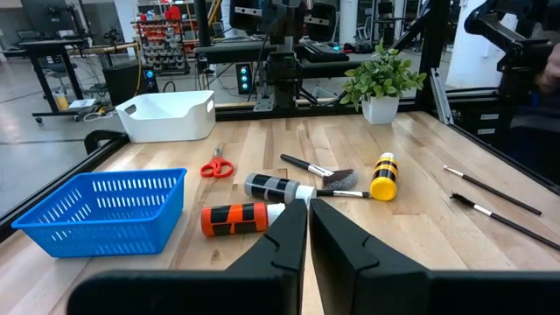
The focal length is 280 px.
What 3D move in camera directions (left/right, up/down, forward/back) takes the handle at pixel 302,164 to the position of the brush at pixel 339,179? Measure in centimeters. Use signs: + is right and up and forward.
=> +5.0, -2.1, -6.4
Are my jaws positioned on the left of the bottle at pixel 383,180? True or false?
=> true
